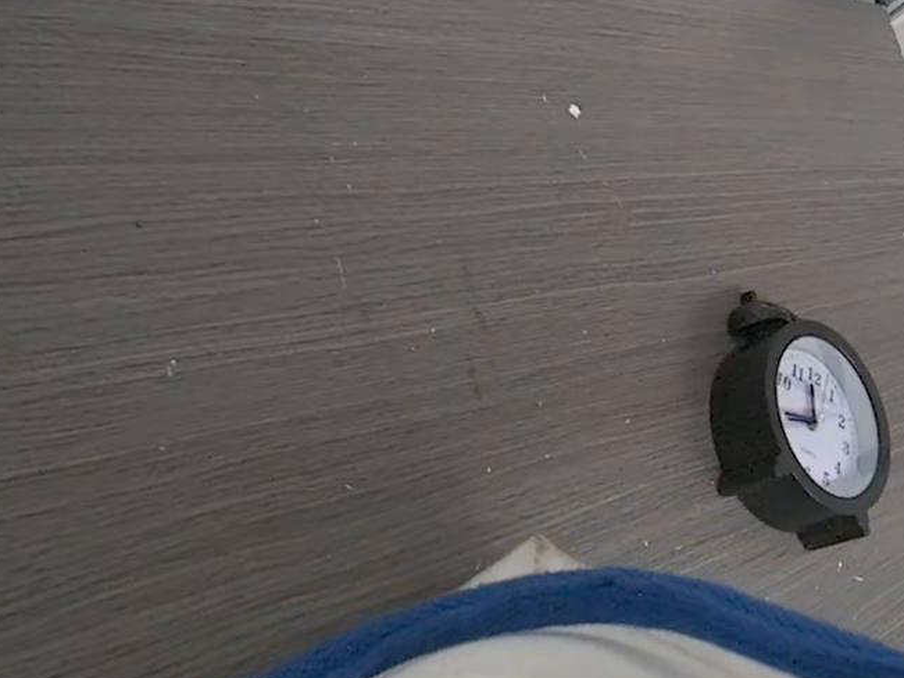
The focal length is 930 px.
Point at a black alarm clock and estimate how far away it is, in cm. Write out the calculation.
Pixel: (801, 431)
Endpoints: (777, 527), (824, 325)
Apparent size = √((824 - 777)² + (527 - 325)²) = 207 px
Physical size ≈ 10.9 cm
Depth = focal length × physical size / apparent size = 930 × 10.9 / 207 = 49.0 cm
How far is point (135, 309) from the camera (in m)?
0.333
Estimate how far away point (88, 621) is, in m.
0.297
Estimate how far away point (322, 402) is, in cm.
36.8
